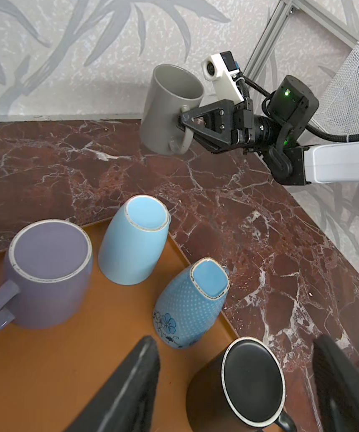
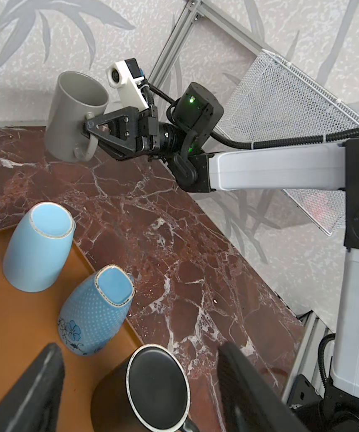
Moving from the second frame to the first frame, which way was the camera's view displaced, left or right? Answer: Left
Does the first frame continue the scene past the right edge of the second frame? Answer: No
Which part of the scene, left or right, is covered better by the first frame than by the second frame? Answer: Left
